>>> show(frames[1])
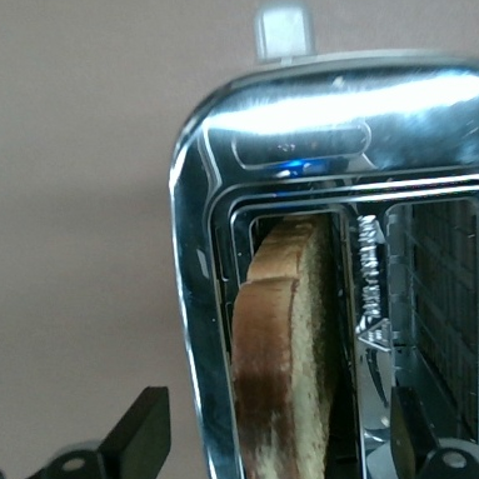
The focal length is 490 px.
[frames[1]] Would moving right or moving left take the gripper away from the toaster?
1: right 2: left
2
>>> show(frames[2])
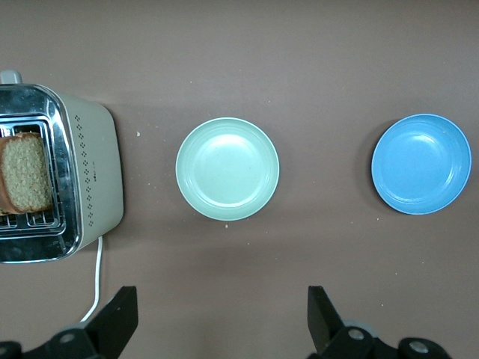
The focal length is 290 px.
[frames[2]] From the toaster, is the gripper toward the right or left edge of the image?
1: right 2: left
1
